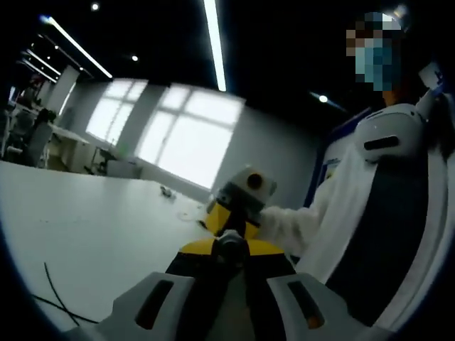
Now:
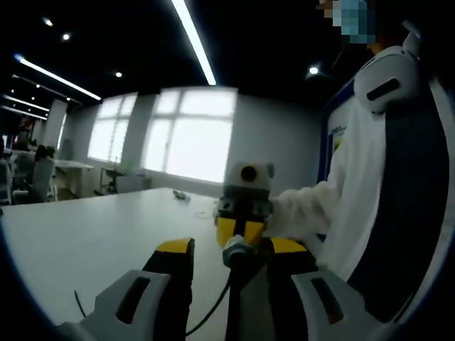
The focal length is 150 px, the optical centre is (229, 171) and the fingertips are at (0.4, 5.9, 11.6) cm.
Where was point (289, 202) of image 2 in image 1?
[272, 219]
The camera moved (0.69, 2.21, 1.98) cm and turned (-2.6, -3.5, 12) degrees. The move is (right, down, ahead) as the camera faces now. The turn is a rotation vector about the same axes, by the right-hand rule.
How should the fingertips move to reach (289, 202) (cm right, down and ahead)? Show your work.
In image 1: (272, 219)
Lens distortion: small
Corrected for the turn = (272, 219) rotated by (2.6, 3.5, -12) degrees = (290, 202)
Shift in x = 290 − 289 = 1 px, too small to triangulate
Estimated depth ≈ 33.6 cm
Right of the camera ≈ 14.6 cm
Down from the camera ≈ 7.7 cm
Offset = (right, down, depth) − fingertips = (14.6, 7.7, 33.6) − (0.4, 5.9, 11.6) = (14.2, 1.8, 22.0) cm
Between the fingers? no
